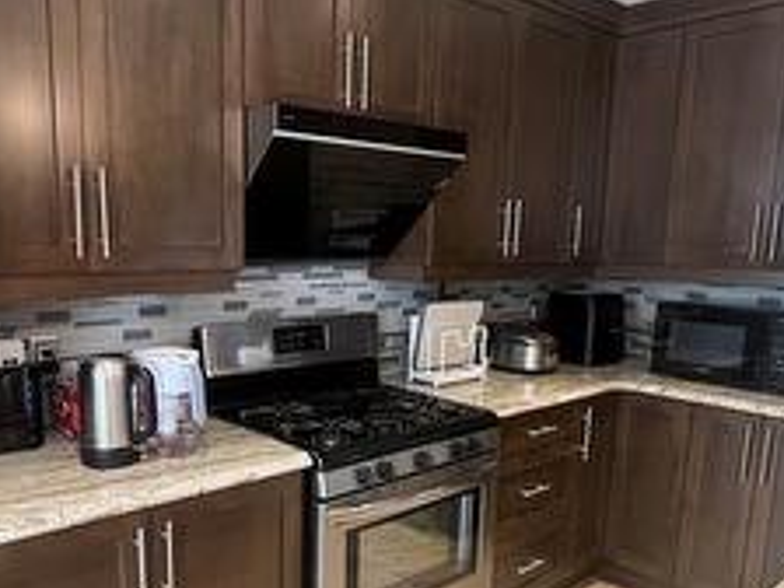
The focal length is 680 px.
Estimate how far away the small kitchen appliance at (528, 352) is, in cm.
288.3
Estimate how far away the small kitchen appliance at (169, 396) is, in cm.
178.8
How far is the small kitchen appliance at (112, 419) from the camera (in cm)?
161.4
